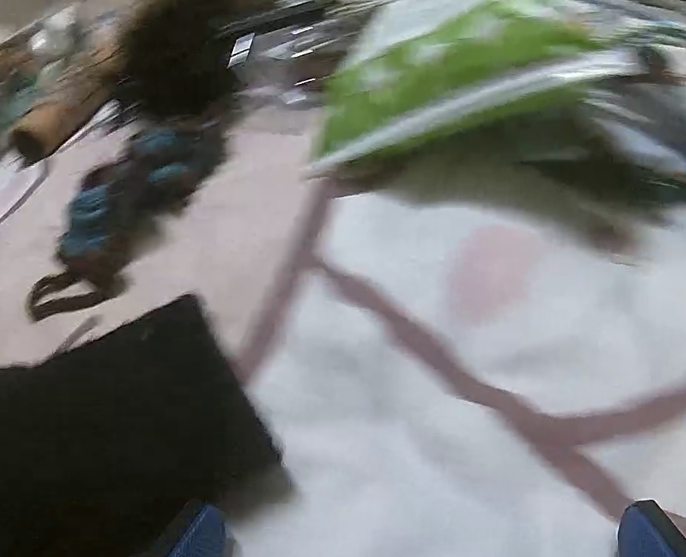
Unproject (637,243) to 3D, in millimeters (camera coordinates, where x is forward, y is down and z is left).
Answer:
(171, -20, -122)

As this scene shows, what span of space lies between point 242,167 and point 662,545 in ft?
0.764

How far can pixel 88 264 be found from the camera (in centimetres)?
19.5

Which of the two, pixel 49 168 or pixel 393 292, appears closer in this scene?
pixel 393 292

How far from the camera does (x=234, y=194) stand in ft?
0.719

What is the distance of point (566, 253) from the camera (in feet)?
0.560

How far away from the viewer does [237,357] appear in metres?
0.156

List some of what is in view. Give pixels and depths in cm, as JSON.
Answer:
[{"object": "blanket", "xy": [420, 456], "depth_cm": 12.4}]

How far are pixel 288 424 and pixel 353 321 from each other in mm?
42

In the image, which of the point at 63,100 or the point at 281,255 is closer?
the point at 281,255

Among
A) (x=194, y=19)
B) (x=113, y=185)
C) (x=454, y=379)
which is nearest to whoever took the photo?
(x=454, y=379)

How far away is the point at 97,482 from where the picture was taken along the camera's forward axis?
0.108 m

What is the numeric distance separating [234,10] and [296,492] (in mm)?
342

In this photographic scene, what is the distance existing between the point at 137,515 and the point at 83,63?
0.404m

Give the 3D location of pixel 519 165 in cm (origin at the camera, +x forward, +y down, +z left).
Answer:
(21.2, -5.7, -8.2)

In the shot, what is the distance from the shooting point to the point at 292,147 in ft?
0.789

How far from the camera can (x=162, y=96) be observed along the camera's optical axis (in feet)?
0.932

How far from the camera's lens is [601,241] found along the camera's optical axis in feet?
0.569
